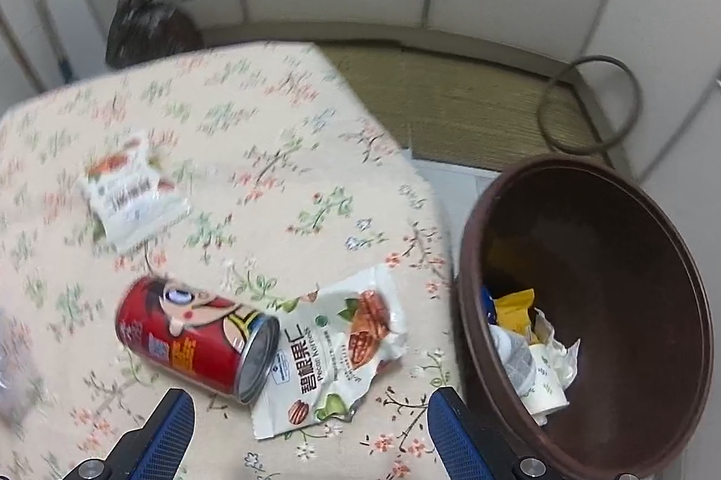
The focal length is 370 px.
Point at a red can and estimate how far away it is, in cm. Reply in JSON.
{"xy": [195, 336], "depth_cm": 17.4}
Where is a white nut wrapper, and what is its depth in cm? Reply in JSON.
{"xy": [340, 347], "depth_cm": 20.6}
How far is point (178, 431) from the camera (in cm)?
9.8
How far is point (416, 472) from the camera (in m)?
0.187
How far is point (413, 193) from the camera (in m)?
0.260
